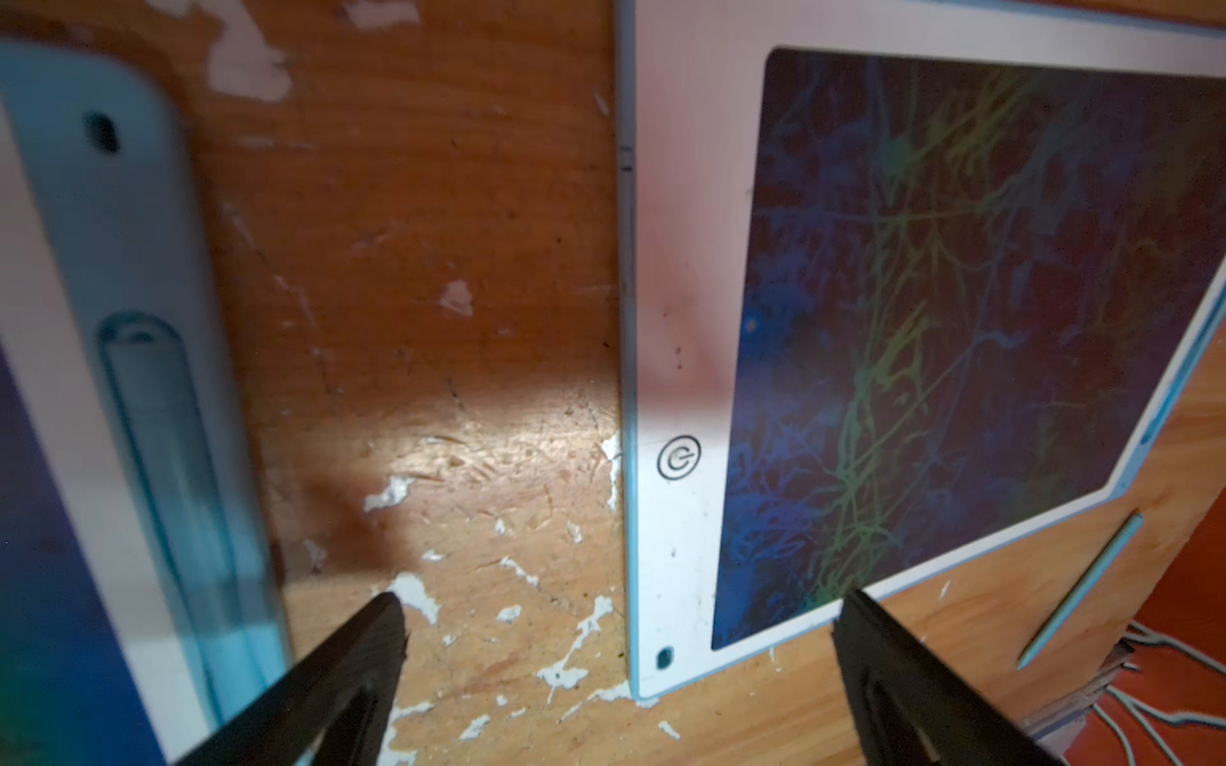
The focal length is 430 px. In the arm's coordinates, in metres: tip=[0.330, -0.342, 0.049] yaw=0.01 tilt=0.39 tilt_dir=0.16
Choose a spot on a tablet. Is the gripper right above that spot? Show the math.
Tablet: at (921, 203)
Going straight down, the gripper lands at: (579, 532)
Gap right in the image ≈ 0.095 m
Gap up in the image ≈ 0.077 m
Image right, in the arm's axes = (cos(yaw), sin(yaw)) = (cos(0.01), sin(0.01)) = (1.000, 0.010)
Image up, in the arm's axes = (-sin(yaw), cos(yaw)) = (-0.010, 1.000)
Move = gap right × image right + gap up × image up = 0.095 × (1.000, 0.010) + 0.077 × (-0.010, 1.000) = (0.094, 0.078) m
Target = tip + move = (0.330, -0.342) + (0.094, 0.078) = (0.424, -0.264) m
Distance to move = √(0.094² + 0.078²) = 0.122 m
Lined up (within 0.02 m)? 0.122 ≥ 0.02, so no
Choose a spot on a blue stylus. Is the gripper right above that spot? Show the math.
Blue stylus: at (1117, 546)
Going straight down, the gripper lands at: (579, 532)
Gap right in the image ≈ 0.347 m
Gap up in the image ≈ -0.120 m
Image right, in the arm's axes = (cos(yaw), sin(yaw)) = (cos(0.01), sin(0.01)) = (1.000, 0.010)
Image up, in the arm's axes = (-sin(yaw), cos(yaw)) = (-0.010, 1.000)
Move = gap right × image right + gap up × image up = 0.347 × (1.000, 0.010) + (-0.120) × (-0.010, 1.000) = (0.348, -0.117) m
Target = tip + move = (0.330, -0.342) + (0.348, -0.117) = (0.678, -0.459) m
Distance to move = √(0.348² + (-0.117)²) = 0.367 m
Lined up (within 0.02 m)? 0.367 ≥ 0.02, so no
